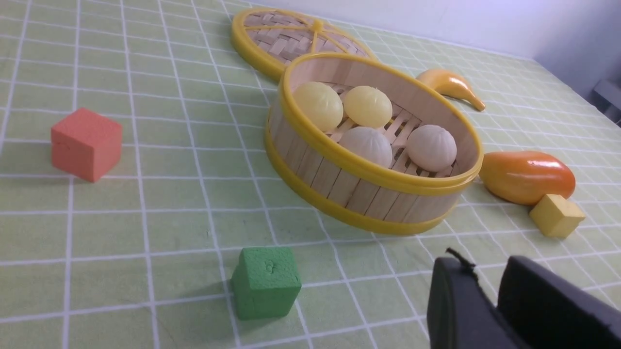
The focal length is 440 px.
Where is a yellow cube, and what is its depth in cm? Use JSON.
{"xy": [557, 216], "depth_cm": 48.0}
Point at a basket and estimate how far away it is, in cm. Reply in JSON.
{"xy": [395, 200], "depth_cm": 37.4}
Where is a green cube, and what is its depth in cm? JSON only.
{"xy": [266, 282], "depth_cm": 27.3}
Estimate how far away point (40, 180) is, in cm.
31.3
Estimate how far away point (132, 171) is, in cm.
35.0
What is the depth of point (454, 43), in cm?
98.0
